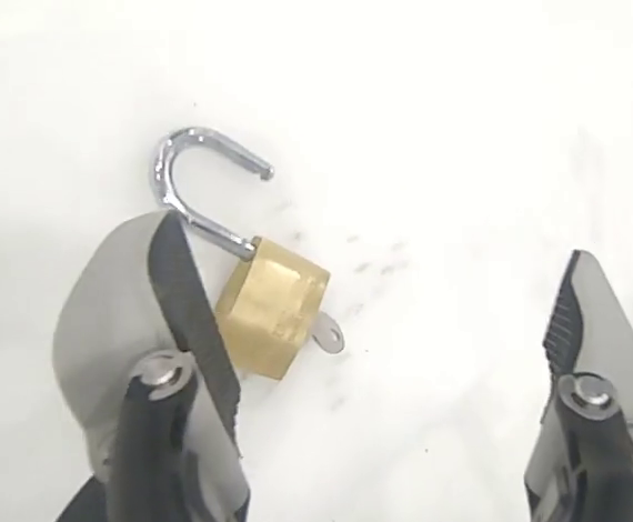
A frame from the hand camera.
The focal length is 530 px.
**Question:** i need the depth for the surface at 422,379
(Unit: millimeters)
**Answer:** I'd estimate 264mm.

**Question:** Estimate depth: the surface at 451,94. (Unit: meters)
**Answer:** About 0.273m from the camera.

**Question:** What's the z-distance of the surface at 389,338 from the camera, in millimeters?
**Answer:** About 249mm from the camera.

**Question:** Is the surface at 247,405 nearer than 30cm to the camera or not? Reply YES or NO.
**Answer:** YES

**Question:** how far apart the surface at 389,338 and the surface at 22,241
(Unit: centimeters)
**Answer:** I get 15.1cm.

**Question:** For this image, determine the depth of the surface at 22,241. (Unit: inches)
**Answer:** Around 6.5in.

